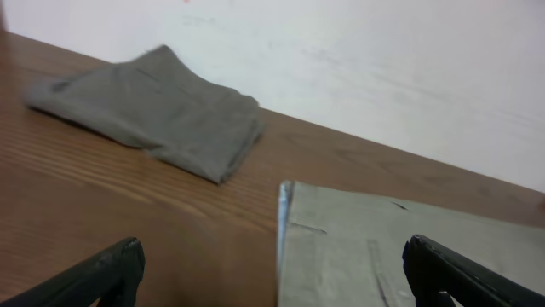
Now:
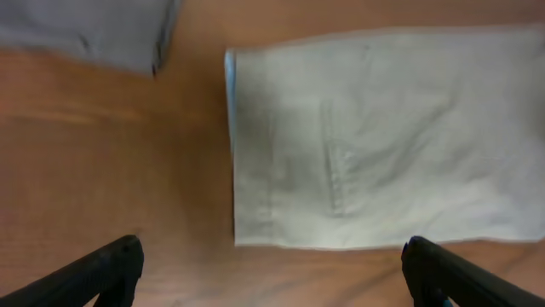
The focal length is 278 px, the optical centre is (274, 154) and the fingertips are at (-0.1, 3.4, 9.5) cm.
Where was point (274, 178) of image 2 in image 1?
[324, 298]
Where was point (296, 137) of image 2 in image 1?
[347, 264]
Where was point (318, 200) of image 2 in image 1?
out of view
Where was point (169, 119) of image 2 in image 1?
[223, 219]
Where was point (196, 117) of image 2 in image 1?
[246, 225]
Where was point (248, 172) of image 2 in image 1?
[295, 285]
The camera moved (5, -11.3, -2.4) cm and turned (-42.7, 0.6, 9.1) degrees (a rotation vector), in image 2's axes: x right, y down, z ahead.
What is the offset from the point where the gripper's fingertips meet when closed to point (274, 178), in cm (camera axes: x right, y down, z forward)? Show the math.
Match in image 1: (324, 298)
Lens distortion: small
Corrected for the turn = (324, 298) rotated by (42.7, -0.6, -9.1) degrees = (322, 70)
Parallax in y = 70 - 178 = -108 px
Pixels from centre = 70 - 154 = -84 px
Depth = (focal length * move down - pixels from centre * move ahead) / parallax = (278 * (-11.3) - (-84) * (-2.4)) / (-108) = (-3141.4 - 201.6) / (-108) = -3343 / (-108) = 31.0 cm
Right of the camera = (x - centre x) * depth / focal length = (274 - 274) * 31.0 / 278 = 0.0 cm
Down from the camera = (y - centre y) * depth / focal length = (178 - 154) * 31.0 / 278 = 2.7 cm
Offset = (right, down, depth) - fingertips = (0.0, 2.7, 31.0) - (-0.1, 3.4, 9.5) = (0.1, -0.7, 21.5) cm
If I closed now, would that point be between the fingertips? no
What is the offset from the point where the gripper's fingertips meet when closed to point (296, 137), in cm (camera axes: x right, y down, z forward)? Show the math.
Match in image 1: (347, 264)
Lens distortion: small
Corrected for the turn = (347, 264) rotated by (42.7, -0.6, -9.1) degrees = (344, 34)
Parallax in y = 34 - 137 = -103 px
Pixels from centre = 34 - 154 = -120 px
Depth = (focal length * move down - pixels from centre * move ahead) / parallax = (278 * (-11.3) - (-120) * (-2.4)) / (-103) = (-3141.4 - 288) / (-103) = -3429.4 / (-103) = 33.3 cm
Right of the camera = (x - centre x) * depth / focal length = (296 - 274) * 33.3 / 278 = 2.6 cm
Down from the camera = (y - centre y) * depth / focal length = (137 - 154) * 33.3 / 278 = -2.0 cm
Offset = (right, down, depth) - fingertips = (2.6, -2.0, 33.3) - (-0.1, 3.4, 9.5) = (2.7, -5.4, 23.8) cm
If I closed now, would that point be between the fingertips? no
